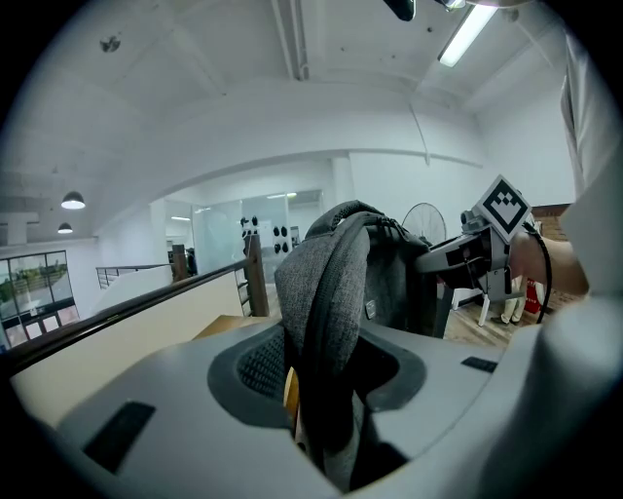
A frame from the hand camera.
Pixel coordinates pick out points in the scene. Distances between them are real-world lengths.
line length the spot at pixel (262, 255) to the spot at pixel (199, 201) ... 2.3 m
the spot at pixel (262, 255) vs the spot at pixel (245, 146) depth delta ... 2.1 m
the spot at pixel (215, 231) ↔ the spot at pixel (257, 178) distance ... 1.8 m
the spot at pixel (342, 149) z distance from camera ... 1.5 m
